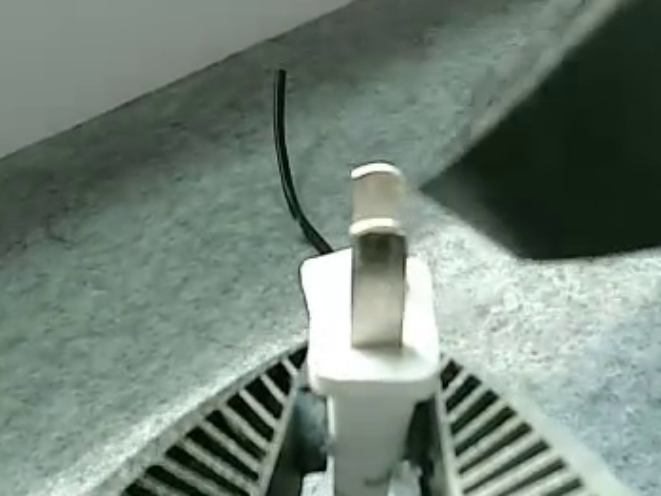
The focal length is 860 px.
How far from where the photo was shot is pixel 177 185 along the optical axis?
1.374 ft

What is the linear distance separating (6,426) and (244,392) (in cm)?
21.9

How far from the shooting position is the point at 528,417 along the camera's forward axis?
0.356 ft

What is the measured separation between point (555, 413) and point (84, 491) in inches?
5.90

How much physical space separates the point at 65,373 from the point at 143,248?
75 mm

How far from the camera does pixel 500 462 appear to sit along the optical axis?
0.332ft

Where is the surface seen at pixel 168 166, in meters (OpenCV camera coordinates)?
(-0.082, -0.041, 0.436)

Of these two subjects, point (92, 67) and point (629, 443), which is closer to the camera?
point (629, 443)

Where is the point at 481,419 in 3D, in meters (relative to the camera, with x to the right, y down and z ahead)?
(0.020, 0.022, 0.110)

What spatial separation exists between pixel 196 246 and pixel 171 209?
0.036m

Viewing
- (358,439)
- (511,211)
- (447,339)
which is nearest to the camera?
(511,211)

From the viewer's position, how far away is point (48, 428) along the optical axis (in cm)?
30.2

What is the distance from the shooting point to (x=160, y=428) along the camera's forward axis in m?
0.292

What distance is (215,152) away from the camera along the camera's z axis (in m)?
0.439

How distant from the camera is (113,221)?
404mm

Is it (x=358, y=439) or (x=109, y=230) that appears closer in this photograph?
(x=358, y=439)

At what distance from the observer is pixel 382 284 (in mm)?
107

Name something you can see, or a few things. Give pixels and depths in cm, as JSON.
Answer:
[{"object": "white two-prong plug", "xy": [375, 314], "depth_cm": 11.0}]
